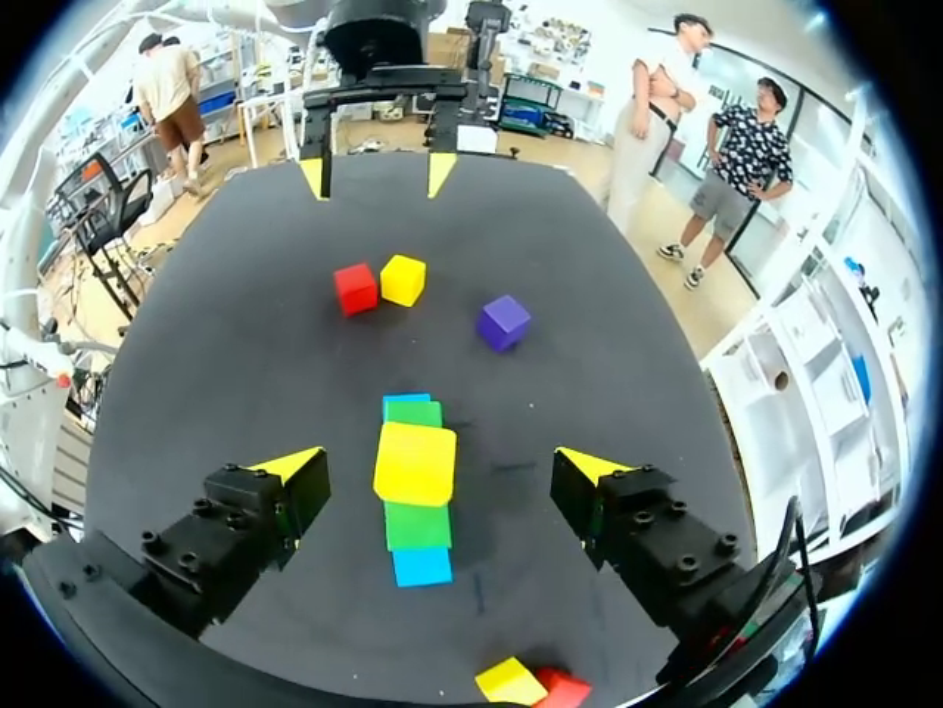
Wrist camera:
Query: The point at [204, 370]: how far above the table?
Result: Its height is 0 inches.
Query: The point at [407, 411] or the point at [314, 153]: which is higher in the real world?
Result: The point at [314, 153] is higher.
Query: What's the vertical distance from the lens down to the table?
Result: It's 8 inches up.
